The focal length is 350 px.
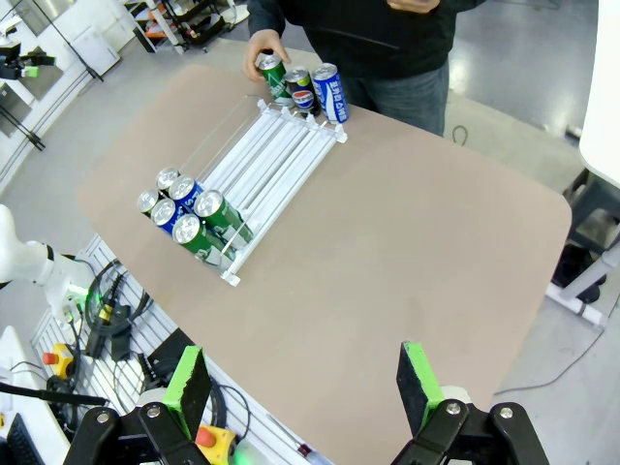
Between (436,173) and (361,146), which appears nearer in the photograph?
(436,173)

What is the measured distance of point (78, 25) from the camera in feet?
9.44

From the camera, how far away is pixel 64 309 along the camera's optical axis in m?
0.84

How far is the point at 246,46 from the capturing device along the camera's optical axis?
2574 mm

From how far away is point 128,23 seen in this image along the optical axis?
10.969 feet

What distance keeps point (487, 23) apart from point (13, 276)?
300.4 centimetres

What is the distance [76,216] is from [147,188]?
201.0cm

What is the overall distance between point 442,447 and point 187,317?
2.060 feet

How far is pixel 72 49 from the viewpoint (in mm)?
3005

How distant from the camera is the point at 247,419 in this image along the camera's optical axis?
2.176ft

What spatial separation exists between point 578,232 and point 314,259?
1.29 metres

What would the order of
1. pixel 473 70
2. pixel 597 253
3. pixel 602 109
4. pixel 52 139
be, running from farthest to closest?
pixel 52 139
pixel 473 70
pixel 597 253
pixel 602 109

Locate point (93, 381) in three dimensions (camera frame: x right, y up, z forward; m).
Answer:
(-0.603, -0.391, 0.796)

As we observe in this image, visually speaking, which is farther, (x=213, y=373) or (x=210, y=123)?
(x=210, y=123)

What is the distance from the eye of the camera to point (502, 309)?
49.3 centimetres

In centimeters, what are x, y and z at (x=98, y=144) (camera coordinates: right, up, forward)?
(-184.9, 83.3, 261.4)

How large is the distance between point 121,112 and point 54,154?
0.98m

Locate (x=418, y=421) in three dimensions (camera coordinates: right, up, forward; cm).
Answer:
(3.6, -6.0, 10.3)

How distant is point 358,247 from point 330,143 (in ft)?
0.79

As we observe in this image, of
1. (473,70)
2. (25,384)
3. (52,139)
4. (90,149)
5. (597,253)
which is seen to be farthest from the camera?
(52,139)

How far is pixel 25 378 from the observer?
0.78 m

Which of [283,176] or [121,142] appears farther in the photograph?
[121,142]

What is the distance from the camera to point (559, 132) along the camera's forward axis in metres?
1.55
